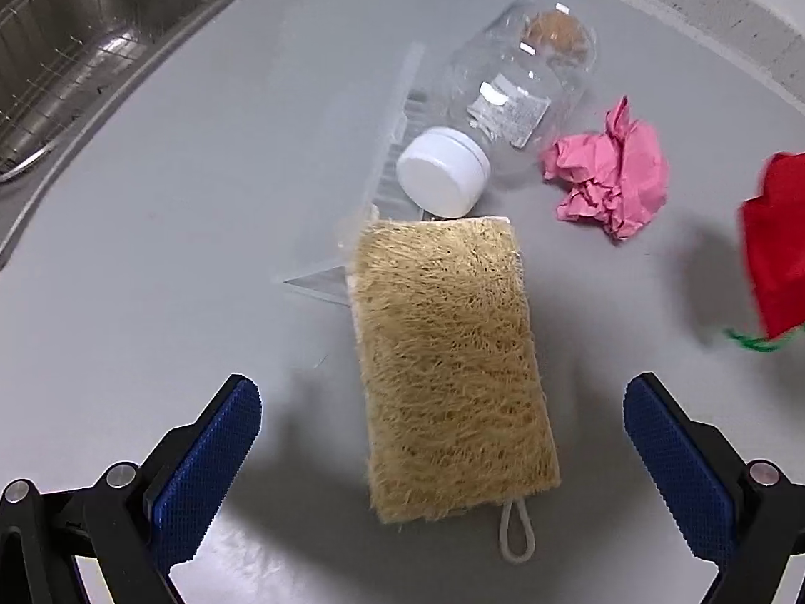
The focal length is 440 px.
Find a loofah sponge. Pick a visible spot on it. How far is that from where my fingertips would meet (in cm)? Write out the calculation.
Where the fingertips would meet: at (442, 372), depth ≈ 13.1 cm
Loofah sponge: at (457, 401), depth ≈ 12.9 cm
Ahead = object depth - fingertip depth = 12.9 - 13.1 = -0.2 cm
Right of the fingertips ≈ 0.4 cm
Down from the fingertips ≈ 0.9 cm
Straight-line distance = √(ahead² + right² + down²) = √((-0.2)² + 0.4² + 0.9²) = 1.0 cm
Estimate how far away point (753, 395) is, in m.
0.171
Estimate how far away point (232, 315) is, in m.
0.152
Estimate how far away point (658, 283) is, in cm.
18.9
